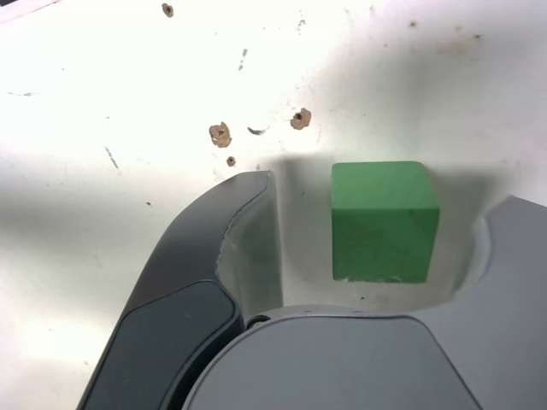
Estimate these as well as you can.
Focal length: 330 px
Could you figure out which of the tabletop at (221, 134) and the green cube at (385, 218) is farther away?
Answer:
tabletop
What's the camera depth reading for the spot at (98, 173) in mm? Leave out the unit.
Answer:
187
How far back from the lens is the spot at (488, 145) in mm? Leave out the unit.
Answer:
146
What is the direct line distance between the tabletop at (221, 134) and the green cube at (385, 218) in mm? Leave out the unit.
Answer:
86
